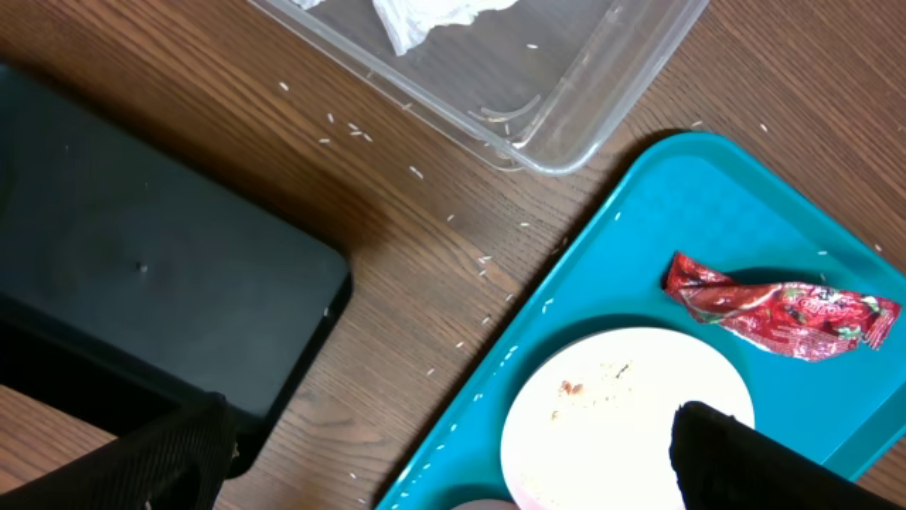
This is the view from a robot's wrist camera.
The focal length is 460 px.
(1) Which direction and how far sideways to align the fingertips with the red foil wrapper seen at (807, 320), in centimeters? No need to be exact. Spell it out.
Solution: Right by twenty-three centimetres
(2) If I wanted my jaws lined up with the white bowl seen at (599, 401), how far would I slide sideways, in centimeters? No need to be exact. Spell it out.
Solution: Right by eleven centimetres
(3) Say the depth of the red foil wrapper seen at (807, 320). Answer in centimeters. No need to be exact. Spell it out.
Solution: Thirty centimetres
